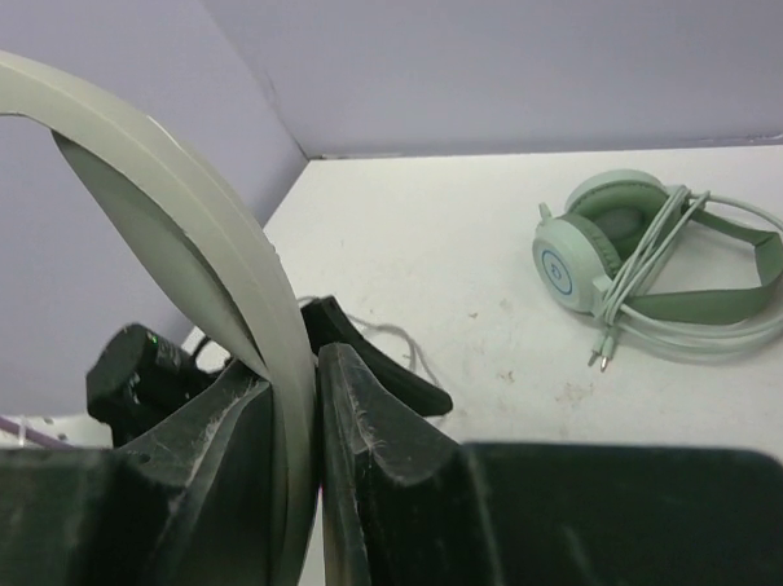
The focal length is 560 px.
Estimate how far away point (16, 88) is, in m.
0.099
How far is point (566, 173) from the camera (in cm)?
73.4
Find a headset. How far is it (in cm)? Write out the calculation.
Pixel: (605, 246)
Edges: (663, 184), (683, 355)
Size in the image = √((683 - 663)² + (355 - 184)²) = 172 px
True size ≈ 16.8 cm
Depth = focal length · true size / size in the image = 560 · 16.8 / 172 = 54.7 cm
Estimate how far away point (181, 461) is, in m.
0.071
